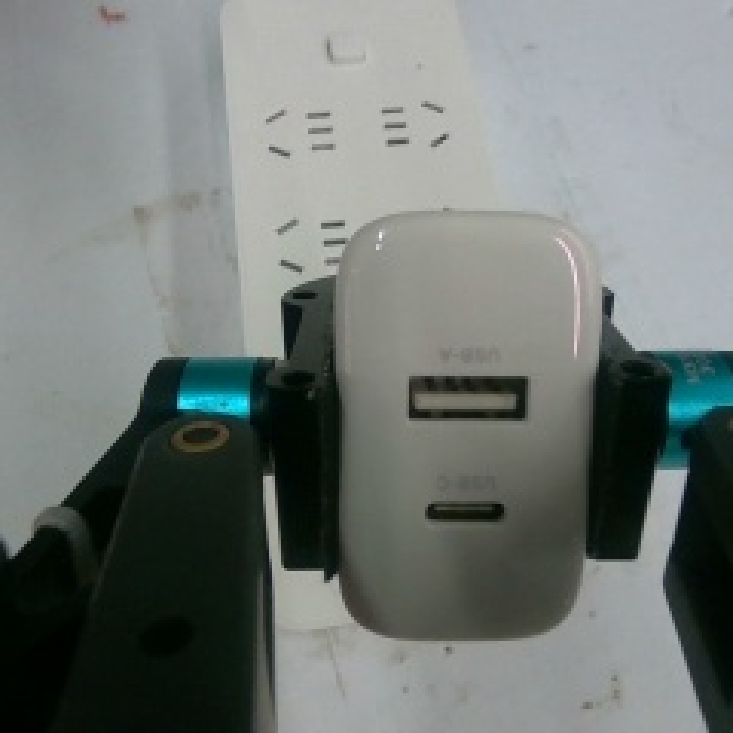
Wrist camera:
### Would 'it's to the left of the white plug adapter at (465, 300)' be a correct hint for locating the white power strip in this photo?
yes

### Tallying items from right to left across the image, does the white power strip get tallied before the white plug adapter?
no

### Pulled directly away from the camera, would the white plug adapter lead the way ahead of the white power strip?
no

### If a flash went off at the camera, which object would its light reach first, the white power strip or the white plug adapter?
the white plug adapter

